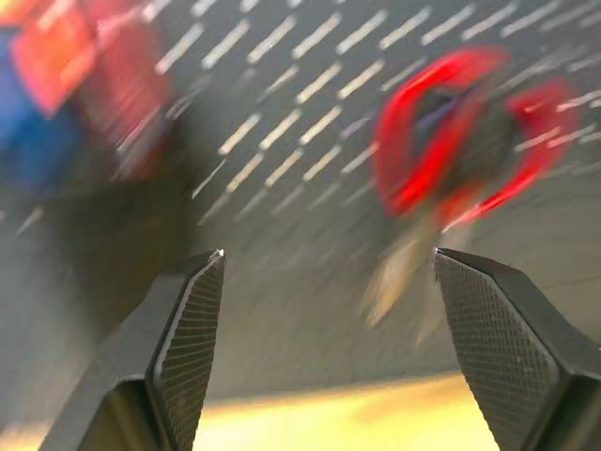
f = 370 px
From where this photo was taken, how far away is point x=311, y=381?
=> It's roughly 33.1 cm from the lens.
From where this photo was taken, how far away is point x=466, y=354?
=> It's roughly 9.0 cm from the lens.
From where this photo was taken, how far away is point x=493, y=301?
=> It's roughly 7.6 cm from the lens.
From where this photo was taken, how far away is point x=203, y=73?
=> It's roughly 18.5 cm from the lens.
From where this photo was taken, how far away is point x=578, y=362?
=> It's roughly 5.7 cm from the lens.
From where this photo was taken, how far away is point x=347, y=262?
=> It's roughly 25.7 cm from the lens.
